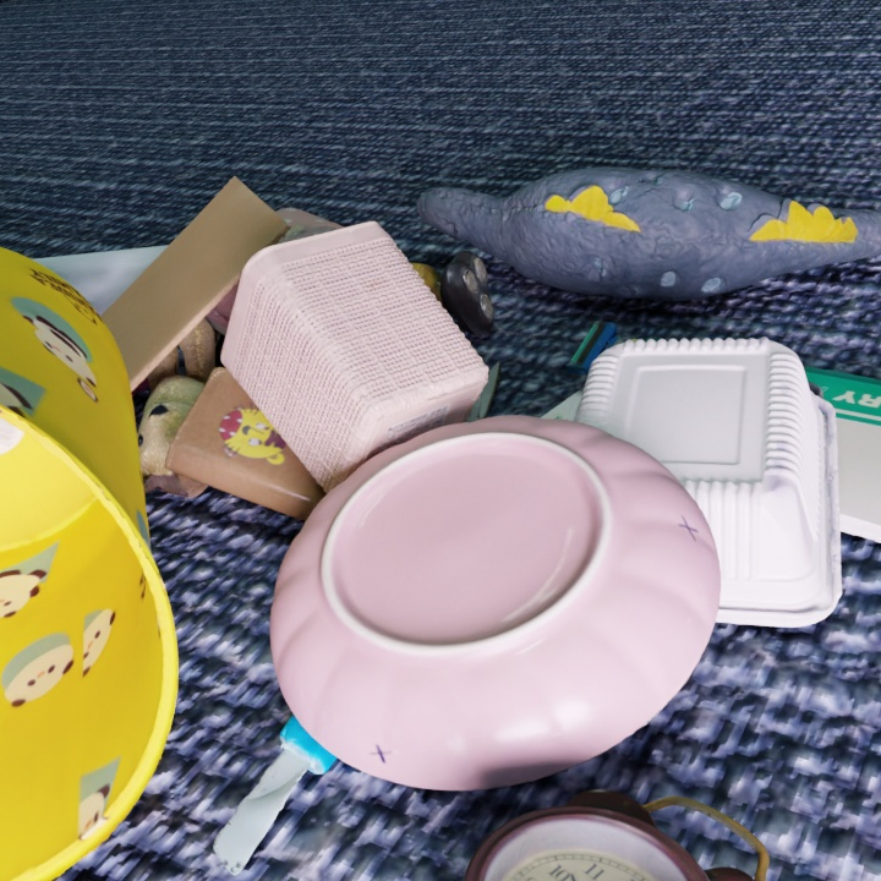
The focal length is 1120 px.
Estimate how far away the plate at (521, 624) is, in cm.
46.9
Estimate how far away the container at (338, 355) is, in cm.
58.3
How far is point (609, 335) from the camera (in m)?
0.643
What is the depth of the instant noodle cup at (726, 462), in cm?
55.2
